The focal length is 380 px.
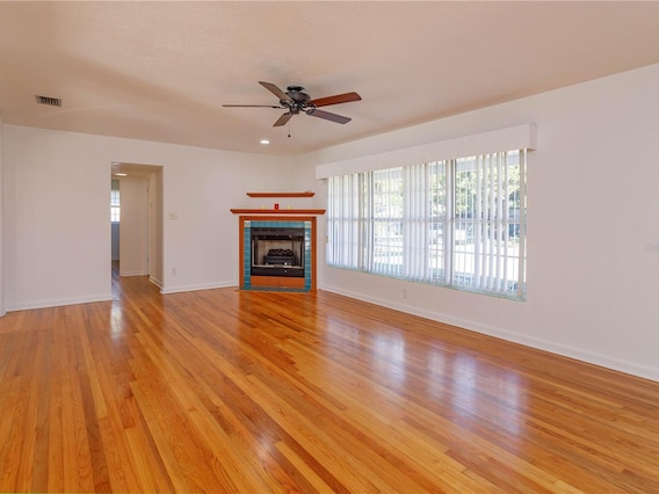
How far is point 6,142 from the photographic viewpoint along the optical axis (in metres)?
4.77

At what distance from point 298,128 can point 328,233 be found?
6.70ft

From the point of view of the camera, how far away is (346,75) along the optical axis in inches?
128

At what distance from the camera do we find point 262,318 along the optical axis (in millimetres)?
4628

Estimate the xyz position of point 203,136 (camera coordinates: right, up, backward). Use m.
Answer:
(-1.88, 1.65, -5.55)

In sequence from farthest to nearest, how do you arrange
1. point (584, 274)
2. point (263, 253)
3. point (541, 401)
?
1. point (263, 253)
2. point (584, 274)
3. point (541, 401)

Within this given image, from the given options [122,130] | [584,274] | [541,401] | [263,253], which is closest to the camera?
[541,401]

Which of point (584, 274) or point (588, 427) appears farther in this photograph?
point (584, 274)

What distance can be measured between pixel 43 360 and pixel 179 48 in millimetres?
2813

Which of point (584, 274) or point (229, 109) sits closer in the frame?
point (584, 274)

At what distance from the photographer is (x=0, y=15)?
227 centimetres

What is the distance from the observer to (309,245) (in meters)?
6.61

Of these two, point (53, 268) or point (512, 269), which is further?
point (53, 268)

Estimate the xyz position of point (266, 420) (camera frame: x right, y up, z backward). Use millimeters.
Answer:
(-386, -1051, -2268)

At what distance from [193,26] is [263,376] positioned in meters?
2.52

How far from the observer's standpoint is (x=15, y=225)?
4870 millimetres

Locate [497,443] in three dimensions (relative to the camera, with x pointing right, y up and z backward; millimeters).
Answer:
(914, -1076, -2095)

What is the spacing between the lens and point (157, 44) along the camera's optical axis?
2.64 metres

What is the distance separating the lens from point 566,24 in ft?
8.13

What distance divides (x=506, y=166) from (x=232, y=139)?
390 centimetres

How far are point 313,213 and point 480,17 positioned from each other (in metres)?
4.45

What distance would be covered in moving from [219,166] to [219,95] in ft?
10.0

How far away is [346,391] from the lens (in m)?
2.69
